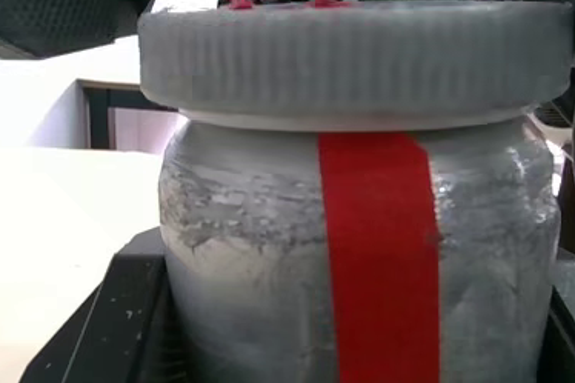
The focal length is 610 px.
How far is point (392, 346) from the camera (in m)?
0.059
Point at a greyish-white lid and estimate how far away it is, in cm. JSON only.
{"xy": [405, 63], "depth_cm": 5.5}
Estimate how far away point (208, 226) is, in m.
0.063
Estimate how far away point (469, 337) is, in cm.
6.0
